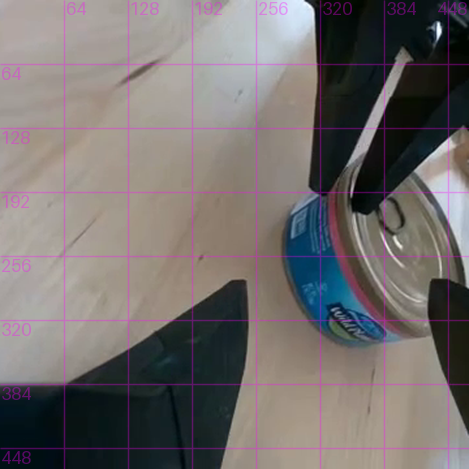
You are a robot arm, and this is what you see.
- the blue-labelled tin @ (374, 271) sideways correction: 2.0 cm to the right
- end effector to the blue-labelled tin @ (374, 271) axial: 5.0 cm
